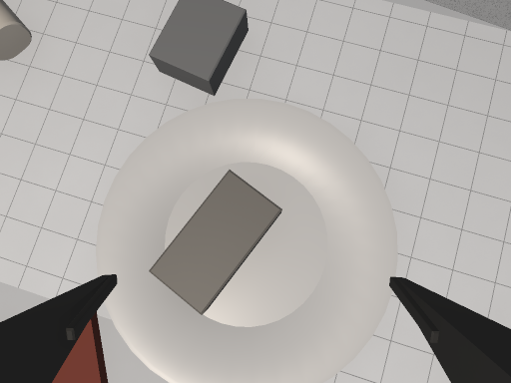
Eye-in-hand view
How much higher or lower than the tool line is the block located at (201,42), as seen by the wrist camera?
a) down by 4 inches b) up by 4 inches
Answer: b
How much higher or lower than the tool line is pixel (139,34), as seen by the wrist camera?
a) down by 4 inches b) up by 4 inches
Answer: b
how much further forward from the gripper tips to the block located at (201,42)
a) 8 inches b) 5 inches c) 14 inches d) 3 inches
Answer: b
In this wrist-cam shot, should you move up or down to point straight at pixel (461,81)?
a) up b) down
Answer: a
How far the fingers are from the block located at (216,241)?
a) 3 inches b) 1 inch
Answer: a
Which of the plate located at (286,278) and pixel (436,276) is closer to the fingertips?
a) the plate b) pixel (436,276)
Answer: a
